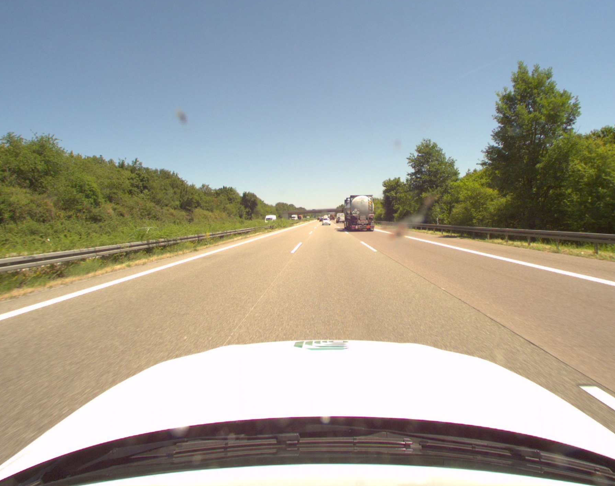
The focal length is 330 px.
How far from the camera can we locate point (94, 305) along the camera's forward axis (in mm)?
6408

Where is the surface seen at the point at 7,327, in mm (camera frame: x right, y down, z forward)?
(-4452, 1215, 5213)

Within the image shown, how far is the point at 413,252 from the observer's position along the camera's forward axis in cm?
1369

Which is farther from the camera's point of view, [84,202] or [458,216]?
[84,202]

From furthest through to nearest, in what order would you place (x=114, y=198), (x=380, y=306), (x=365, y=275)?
(x=114, y=198)
(x=365, y=275)
(x=380, y=306)

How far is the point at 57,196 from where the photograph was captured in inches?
1581

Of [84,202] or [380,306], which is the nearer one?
[380,306]

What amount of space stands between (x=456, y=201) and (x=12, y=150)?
5450cm

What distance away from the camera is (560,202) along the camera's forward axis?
2201cm

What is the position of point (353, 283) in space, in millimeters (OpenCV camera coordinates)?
(1092, 902, 7803)

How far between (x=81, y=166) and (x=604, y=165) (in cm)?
5946

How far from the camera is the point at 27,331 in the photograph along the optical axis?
4.98 metres

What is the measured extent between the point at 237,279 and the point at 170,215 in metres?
64.9

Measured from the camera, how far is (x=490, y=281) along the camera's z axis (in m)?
7.52

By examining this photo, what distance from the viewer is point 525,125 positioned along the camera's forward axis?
763 inches

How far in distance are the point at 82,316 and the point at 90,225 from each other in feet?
146

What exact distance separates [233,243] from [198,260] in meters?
8.92

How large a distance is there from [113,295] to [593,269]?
1162 cm

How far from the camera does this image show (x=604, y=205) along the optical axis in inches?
603

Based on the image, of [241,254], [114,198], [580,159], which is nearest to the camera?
[241,254]

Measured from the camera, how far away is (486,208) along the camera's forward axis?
28262 mm

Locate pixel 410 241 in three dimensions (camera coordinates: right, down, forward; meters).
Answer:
(6.14, -0.13, 19.70)

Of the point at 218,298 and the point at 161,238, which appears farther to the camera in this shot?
the point at 161,238
